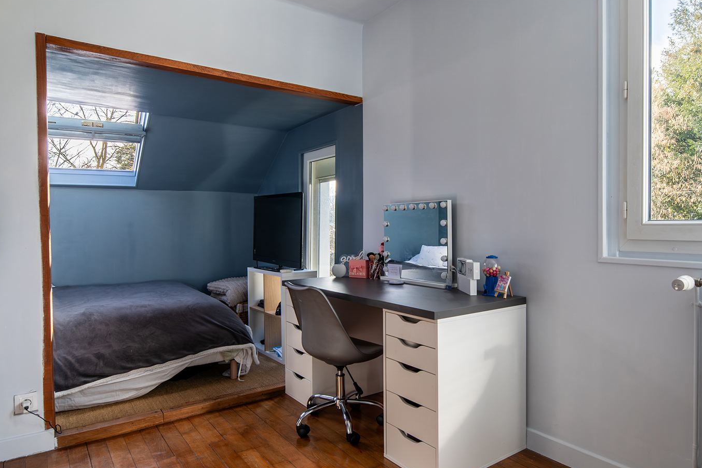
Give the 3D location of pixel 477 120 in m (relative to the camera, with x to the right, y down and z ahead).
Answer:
(0.71, -0.63, 2.68)

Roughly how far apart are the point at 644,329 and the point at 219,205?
4.84 m

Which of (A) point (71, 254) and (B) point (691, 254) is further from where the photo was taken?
(A) point (71, 254)

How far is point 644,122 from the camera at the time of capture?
194 centimetres

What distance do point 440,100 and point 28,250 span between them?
7.76ft

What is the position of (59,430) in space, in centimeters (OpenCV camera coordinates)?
(-153, 104, 268)

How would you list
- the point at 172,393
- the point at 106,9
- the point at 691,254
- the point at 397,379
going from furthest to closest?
1. the point at 172,393
2. the point at 106,9
3. the point at 397,379
4. the point at 691,254

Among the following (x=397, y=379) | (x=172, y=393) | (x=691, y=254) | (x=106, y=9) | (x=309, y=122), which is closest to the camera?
(x=691, y=254)

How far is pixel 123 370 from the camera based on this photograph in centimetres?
318

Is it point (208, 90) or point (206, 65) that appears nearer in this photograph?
point (206, 65)

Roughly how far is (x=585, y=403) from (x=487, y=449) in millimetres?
502

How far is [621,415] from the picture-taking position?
6.54 ft

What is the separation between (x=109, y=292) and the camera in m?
4.33

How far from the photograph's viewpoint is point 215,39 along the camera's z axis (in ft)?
10.1

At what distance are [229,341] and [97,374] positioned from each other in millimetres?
817

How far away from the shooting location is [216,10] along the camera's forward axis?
3.09 metres

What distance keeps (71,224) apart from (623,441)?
514 centimetres

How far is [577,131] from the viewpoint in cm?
216

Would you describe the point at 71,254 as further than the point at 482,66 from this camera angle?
Yes

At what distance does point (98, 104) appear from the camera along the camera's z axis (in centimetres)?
435

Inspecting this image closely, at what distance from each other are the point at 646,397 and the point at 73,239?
16.9ft

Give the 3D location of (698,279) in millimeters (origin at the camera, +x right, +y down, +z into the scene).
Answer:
(1284, 168, 1684)

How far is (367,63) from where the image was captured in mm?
3646
